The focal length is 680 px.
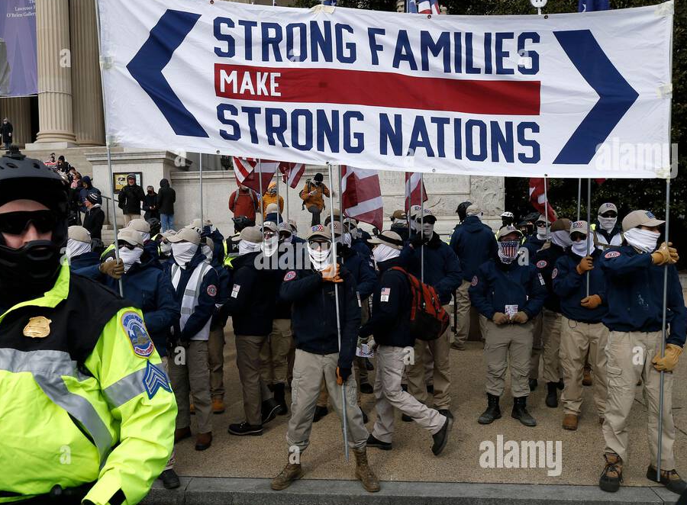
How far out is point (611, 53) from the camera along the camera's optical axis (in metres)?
5.72

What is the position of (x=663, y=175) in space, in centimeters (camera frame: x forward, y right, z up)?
(546, 245, 59)

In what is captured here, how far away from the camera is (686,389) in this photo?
8.43 meters

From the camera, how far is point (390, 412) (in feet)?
20.9

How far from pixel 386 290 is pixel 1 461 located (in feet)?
14.7

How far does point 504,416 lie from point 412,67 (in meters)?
3.85

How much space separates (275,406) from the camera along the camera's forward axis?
754 cm

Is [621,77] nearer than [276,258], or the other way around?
[621,77]

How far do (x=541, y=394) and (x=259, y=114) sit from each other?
516 centimetres

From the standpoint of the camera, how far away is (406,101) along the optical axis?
5.63 meters

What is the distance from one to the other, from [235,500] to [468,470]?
2004 millimetres

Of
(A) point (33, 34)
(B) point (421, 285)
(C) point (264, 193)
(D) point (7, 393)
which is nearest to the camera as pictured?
(D) point (7, 393)

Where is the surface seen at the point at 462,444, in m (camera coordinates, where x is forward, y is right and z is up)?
(6.46, 1.13, -1.83)

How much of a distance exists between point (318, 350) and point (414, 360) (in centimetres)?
181

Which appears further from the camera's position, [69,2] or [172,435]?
[69,2]

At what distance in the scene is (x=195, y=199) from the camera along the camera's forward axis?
19341 millimetres

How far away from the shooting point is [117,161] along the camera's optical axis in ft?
64.5

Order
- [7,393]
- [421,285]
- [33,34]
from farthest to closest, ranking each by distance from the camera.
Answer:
[33,34] → [421,285] → [7,393]

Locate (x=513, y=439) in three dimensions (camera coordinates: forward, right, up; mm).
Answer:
(6579, 1627, -1806)

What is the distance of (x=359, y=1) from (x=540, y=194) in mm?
12909

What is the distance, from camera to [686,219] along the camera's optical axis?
18075mm

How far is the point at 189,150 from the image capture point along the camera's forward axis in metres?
5.37

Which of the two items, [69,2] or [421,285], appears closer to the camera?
[421,285]
